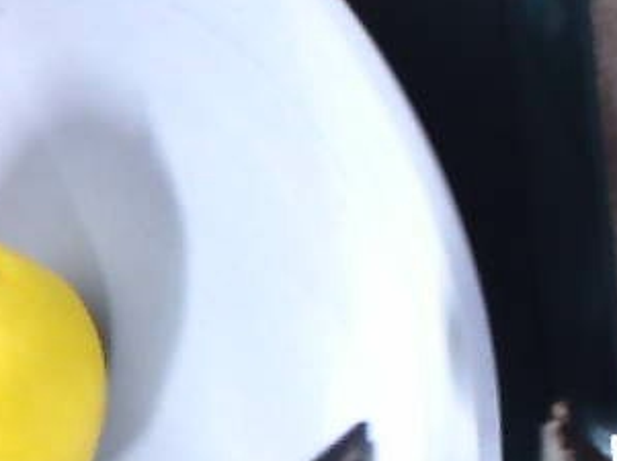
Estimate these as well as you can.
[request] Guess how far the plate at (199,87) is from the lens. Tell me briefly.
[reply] Looks like 0.160 metres.
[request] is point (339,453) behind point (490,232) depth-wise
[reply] No
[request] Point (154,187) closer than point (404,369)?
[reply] No
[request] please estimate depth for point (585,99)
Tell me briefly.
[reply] Roughly 0.126 metres.
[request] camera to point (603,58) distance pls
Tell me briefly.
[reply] About 0.130 metres.
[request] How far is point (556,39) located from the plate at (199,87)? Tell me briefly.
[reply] Best guess: 0.061 metres.
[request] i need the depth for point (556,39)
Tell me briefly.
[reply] Looks like 0.127 metres.
